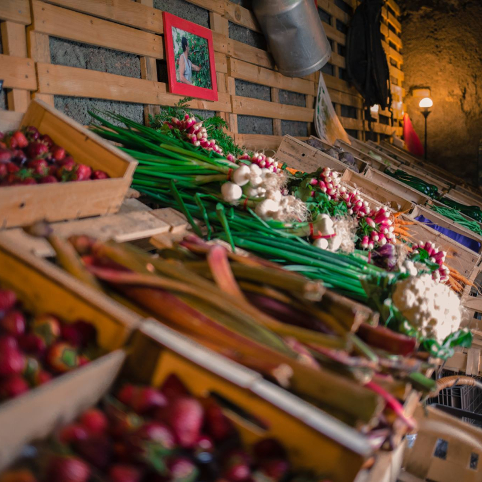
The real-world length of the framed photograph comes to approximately 1 ft.
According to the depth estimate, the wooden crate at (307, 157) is 8 ft from the camera.
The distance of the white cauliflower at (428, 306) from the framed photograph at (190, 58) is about 4 ft.
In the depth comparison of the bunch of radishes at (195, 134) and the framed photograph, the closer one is the bunch of radishes.
